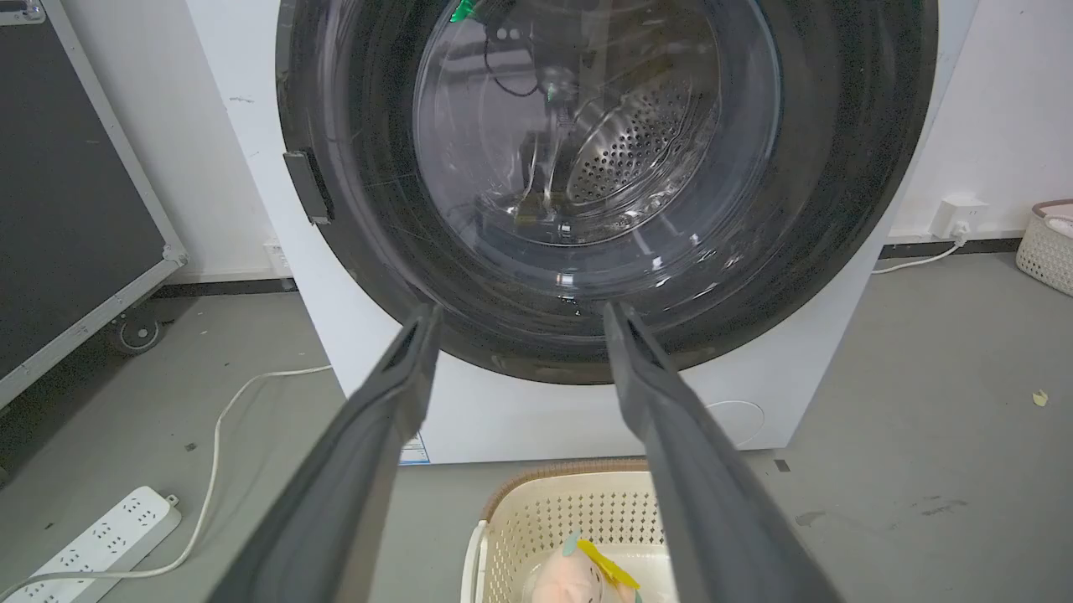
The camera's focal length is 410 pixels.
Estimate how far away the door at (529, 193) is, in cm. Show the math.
Physical size: about 48.2 cm
Edge pixels: (298, 193), (894, 193)
Apparent size = 894 - 298 = 596 px
Distance from the camera = focal length * physical size / apparent size = 410 * 48.2 / 596 = 33.2 cm
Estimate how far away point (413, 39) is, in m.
0.309
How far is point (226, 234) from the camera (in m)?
1.002
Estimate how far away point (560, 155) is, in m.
0.393
